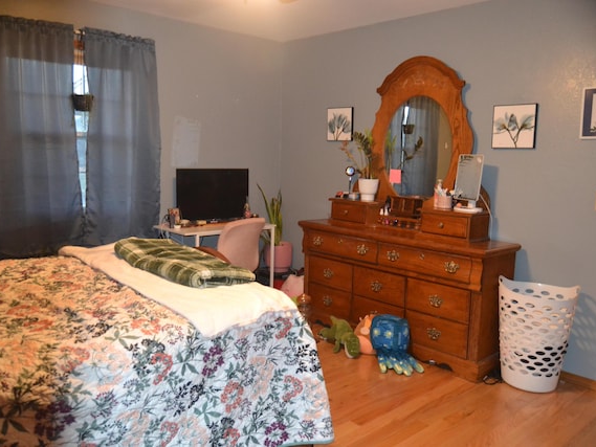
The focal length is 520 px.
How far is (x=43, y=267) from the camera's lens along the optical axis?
2404mm

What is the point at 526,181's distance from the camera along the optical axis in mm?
3251

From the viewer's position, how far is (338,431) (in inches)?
97.4

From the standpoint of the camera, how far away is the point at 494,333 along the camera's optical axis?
3.18 m

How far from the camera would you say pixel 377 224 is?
3.77 metres

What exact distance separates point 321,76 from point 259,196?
4.01 feet

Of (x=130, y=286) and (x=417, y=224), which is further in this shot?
(x=417, y=224)

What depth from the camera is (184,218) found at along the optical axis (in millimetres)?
4190

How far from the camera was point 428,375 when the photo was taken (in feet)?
10.3

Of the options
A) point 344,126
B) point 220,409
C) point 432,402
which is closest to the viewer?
point 220,409

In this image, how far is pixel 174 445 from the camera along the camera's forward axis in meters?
1.67

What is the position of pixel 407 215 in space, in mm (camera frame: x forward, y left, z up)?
(3702, -783, 60)

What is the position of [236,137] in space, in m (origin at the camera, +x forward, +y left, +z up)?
(4.66, 0.56, 0.77)

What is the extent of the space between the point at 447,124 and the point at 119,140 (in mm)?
2395

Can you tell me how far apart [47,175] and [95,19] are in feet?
3.89

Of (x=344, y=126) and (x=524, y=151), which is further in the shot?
(x=344, y=126)

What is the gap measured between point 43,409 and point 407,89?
3206 millimetres

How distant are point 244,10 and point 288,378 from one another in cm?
287

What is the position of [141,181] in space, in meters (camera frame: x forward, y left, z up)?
(4.05, 1.23, 0.33)

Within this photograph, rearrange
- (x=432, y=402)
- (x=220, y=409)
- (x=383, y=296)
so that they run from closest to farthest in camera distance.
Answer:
(x=220, y=409) → (x=432, y=402) → (x=383, y=296)

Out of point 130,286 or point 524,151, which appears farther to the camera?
point 524,151

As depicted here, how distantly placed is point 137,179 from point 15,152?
881 millimetres

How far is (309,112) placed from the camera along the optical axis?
15.3ft
